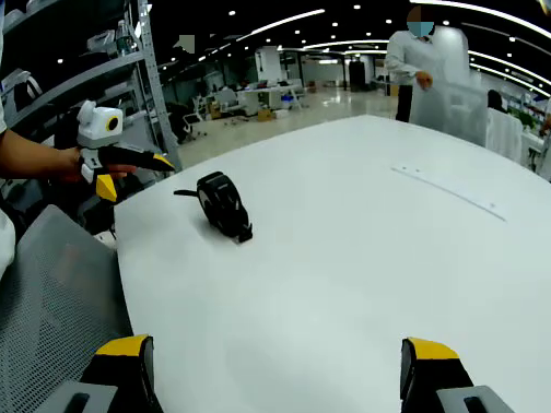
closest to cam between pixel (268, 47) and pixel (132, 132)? The nearer one is pixel (132, 132).
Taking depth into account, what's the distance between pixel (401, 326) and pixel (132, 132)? The distance is about 4.5 ft.
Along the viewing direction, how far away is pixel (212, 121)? It's roughly 16.1 ft from the lens.
